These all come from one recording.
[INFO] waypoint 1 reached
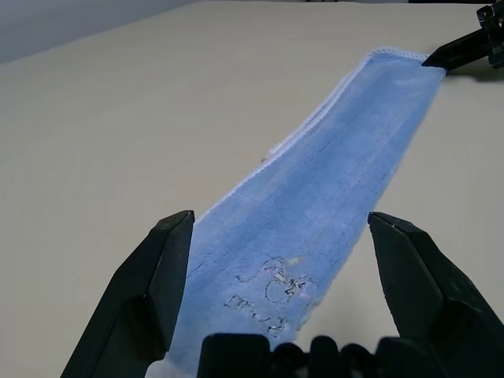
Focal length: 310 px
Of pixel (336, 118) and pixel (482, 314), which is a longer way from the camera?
pixel (336, 118)
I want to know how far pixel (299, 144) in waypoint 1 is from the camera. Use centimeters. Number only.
25.5
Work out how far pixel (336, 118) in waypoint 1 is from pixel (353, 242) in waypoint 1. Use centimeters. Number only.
13.2
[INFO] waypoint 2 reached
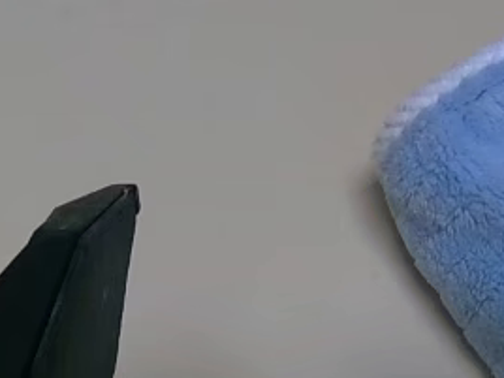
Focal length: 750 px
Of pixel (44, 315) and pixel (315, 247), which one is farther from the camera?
pixel (315, 247)
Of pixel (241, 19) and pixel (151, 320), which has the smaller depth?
pixel (151, 320)
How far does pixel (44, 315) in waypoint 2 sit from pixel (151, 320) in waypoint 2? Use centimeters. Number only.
14.9
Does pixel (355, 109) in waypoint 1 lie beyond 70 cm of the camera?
No
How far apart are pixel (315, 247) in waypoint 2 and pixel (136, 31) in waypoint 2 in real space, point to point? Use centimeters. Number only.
13.6
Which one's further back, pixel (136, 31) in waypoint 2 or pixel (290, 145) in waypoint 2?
pixel (136, 31) in waypoint 2
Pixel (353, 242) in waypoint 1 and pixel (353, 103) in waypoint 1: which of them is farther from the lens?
pixel (353, 103) in waypoint 1
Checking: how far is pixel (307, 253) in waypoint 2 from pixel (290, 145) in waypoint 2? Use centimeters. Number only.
4.7
